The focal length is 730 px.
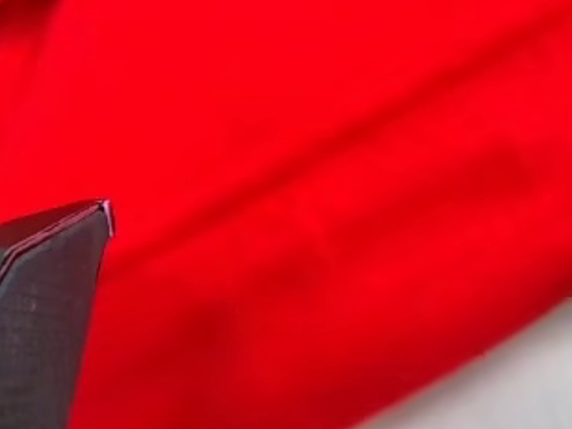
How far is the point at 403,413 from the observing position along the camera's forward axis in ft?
0.328

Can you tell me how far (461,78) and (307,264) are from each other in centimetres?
3.4

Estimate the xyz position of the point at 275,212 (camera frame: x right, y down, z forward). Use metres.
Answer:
(-0.001, -0.001, 0.109)

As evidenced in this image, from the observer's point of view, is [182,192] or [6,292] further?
[182,192]

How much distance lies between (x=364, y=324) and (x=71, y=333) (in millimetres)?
38

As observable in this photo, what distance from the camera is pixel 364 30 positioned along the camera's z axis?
0.110 m

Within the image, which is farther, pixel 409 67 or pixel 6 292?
pixel 409 67

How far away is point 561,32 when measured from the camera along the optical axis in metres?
0.095

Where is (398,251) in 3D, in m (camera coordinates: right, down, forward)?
(0.015, 0.005, 0.100)

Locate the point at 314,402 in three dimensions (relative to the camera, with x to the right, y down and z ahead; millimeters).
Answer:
(4, 25, 102)

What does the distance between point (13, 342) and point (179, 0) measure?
0.075 meters

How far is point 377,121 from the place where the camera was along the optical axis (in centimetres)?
10.5

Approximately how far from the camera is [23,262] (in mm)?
76

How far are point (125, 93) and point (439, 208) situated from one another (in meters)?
0.061

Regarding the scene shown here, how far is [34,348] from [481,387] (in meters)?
0.056

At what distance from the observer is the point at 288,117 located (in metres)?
0.111

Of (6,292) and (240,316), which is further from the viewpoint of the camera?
(240,316)

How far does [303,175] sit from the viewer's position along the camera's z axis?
0.356ft

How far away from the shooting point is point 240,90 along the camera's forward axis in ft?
0.386

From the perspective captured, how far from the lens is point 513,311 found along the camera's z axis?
0.310ft
